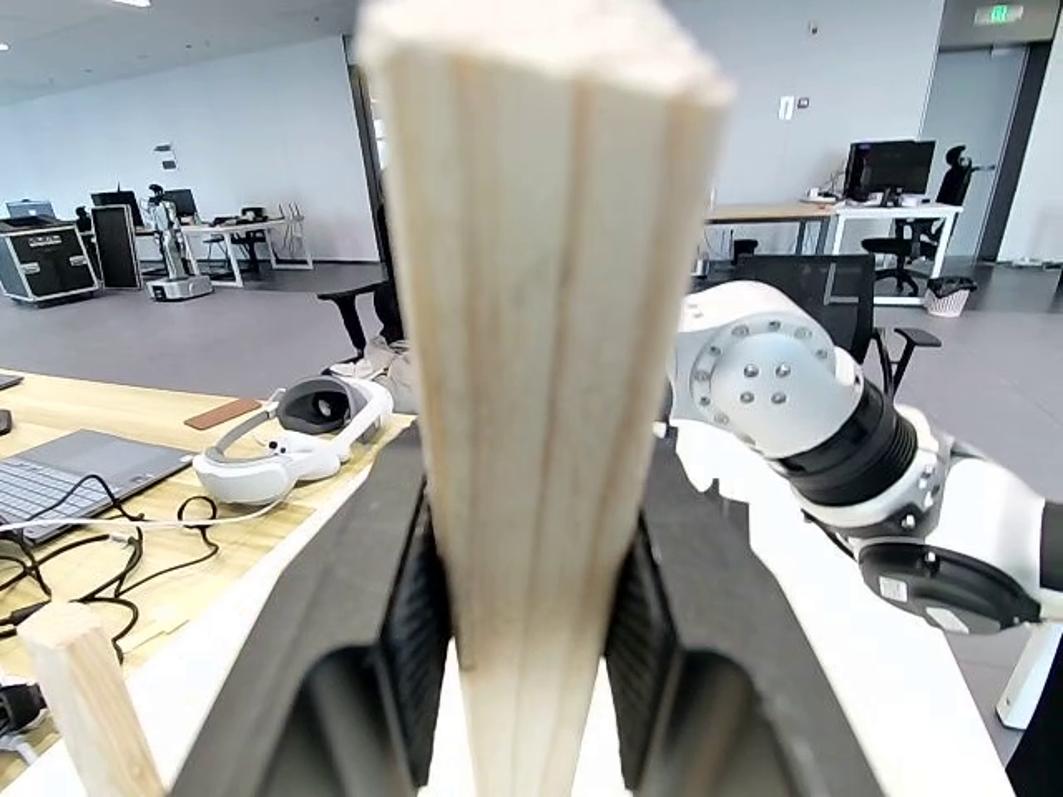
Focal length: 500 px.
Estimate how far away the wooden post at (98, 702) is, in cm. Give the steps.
Real size ≈ 3.3 cm
Opposite edges: (55, 720), (126, 691)
Size in the image = √((126 - 55)² + (720 - 691)²) = 77 px
Depth = focal length × real size / size in the image = 500 × 3.3 / 77 = 21.4 cm
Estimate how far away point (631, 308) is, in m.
0.048
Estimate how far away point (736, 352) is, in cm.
22.3
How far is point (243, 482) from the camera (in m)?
0.660
